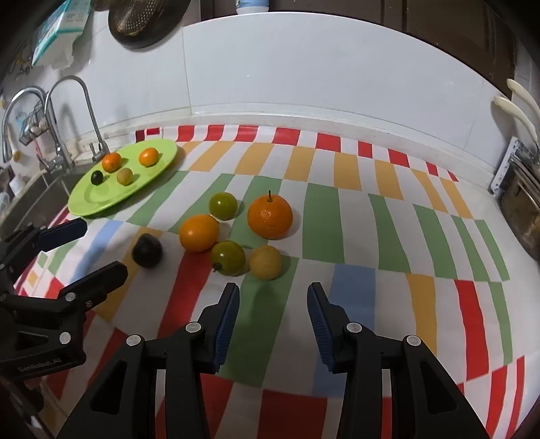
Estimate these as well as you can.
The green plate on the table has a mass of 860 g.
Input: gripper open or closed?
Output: It's open, with a wide gap between the two black fingers.
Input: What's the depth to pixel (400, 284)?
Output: 6.2 inches
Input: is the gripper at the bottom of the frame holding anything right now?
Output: No, there's nothing between its fingers.
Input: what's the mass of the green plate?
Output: The green plate's mass is 860 g.
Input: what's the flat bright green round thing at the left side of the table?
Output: It's a green plate with some fruits on it.
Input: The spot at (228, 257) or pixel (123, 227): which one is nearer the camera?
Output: the spot at (228, 257)
